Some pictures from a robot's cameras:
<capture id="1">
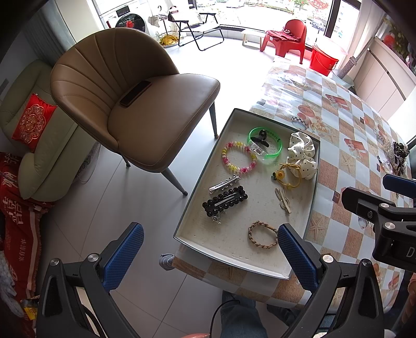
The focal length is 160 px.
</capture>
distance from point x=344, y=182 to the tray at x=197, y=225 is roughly 35.6 cm
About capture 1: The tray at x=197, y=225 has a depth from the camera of 28.1 cm.
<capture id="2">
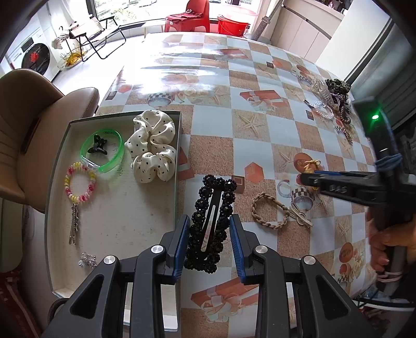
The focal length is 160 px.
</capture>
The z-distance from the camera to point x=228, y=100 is 27.1 cm.
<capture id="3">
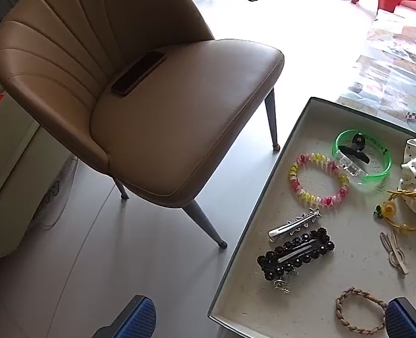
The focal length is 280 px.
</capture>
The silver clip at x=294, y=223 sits 27.9 cm from the camera.
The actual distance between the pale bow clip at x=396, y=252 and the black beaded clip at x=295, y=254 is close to 11.5 cm.
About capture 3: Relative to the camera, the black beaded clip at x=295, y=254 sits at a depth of 25.6 cm.
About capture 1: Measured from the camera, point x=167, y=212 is 87.6 cm away.
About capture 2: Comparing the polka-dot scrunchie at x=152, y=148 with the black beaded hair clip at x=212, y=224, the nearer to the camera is the black beaded hair clip.
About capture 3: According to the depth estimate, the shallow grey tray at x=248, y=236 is 27.3 cm from the camera.
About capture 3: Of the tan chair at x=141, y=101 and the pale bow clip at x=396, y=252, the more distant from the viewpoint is the tan chair.
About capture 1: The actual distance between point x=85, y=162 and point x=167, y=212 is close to 87.6 cm.
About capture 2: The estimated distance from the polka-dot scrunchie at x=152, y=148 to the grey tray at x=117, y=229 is 11.8 cm.
